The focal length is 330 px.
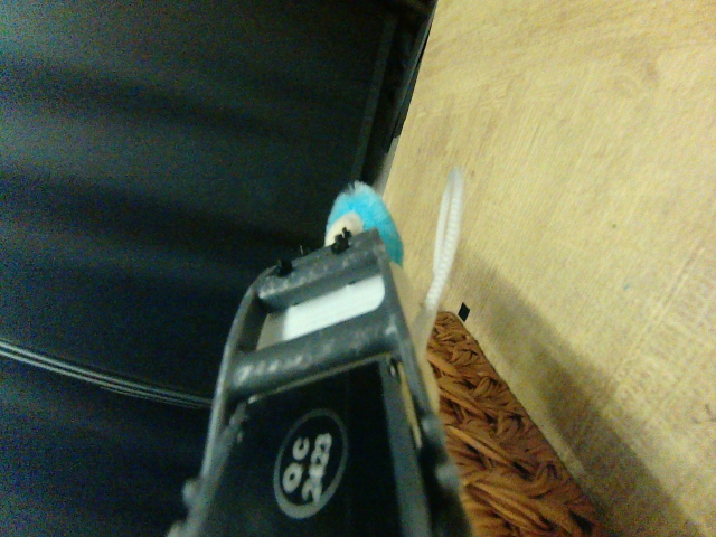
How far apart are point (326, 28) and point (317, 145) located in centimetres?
19.5

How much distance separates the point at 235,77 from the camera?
55.0cm

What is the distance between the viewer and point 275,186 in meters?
0.588

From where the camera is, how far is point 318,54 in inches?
21.90

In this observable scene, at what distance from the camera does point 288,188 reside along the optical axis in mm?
592

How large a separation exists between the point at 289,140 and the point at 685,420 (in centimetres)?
56.6

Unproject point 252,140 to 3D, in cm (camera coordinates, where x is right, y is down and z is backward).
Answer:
(-13.9, -17.8, -56.6)

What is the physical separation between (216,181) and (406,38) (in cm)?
42.4

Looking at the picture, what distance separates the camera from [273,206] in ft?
1.949

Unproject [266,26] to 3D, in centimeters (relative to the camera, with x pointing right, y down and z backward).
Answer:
(-10.9, -36.5, -54.5)

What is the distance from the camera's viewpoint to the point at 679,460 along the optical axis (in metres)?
0.107

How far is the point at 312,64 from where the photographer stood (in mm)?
558

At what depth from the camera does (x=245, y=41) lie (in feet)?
1.788

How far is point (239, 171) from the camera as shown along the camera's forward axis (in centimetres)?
57.3

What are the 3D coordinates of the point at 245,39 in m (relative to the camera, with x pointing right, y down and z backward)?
(-0.145, -0.342, -0.545)
